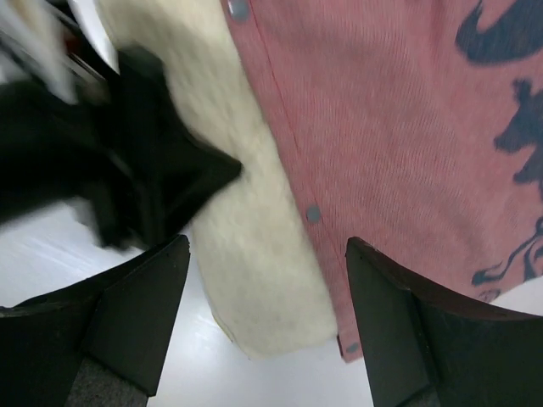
Q1. How far is the surface at (x=260, y=359) away from the surface at (x=238, y=267)?
A1. ~0.087m

Q2. Please report the distance between the lens and the pillow @ (x=247, y=255).
A2. ~0.238m

Q3. what is distance of the pillowcase @ (x=382, y=127) to the camera
A3. ~0.238m

Q4. Give the depth of the surface at (x=132, y=99) relative to the camera.
A4. ~0.120m

Q5. The surface at (x=260, y=359) is how far from the camera?
A5. ~0.271m

